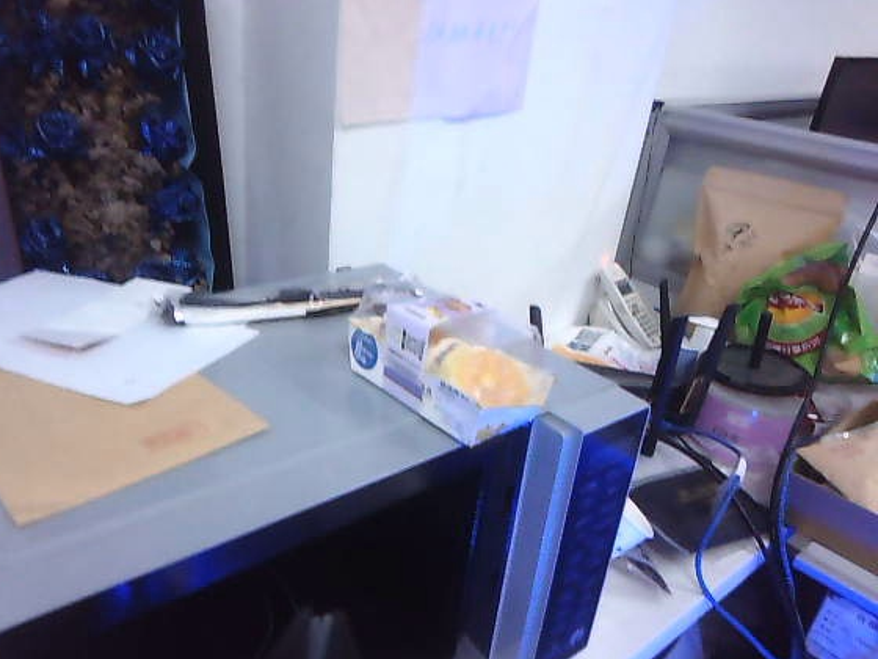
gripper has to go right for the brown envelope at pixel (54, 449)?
no
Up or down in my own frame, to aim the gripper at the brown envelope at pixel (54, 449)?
down
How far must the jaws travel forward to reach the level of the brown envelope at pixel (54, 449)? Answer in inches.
9.8 in
